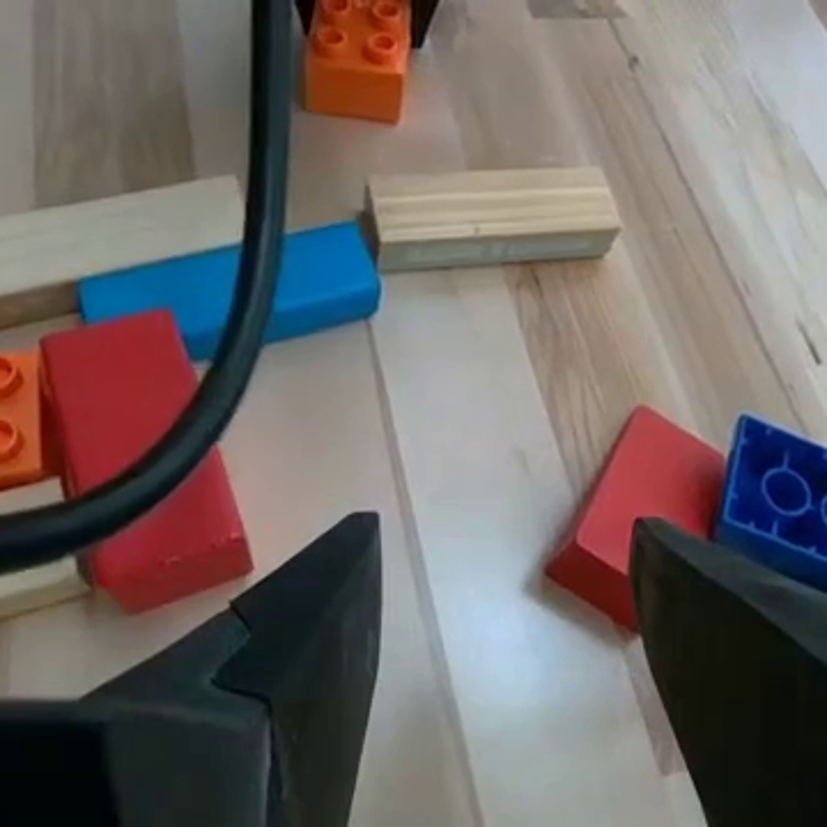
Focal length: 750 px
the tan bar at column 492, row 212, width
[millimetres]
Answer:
That'd be about 28 mm.
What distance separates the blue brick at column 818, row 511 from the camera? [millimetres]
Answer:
About 184 mm.
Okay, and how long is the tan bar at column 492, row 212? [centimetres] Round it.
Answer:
Roughly 8 cm at its longest.
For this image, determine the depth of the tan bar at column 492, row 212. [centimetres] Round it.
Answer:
About 22 cm from the camera.
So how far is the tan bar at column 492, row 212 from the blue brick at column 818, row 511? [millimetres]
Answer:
That's roughly 120 mm.
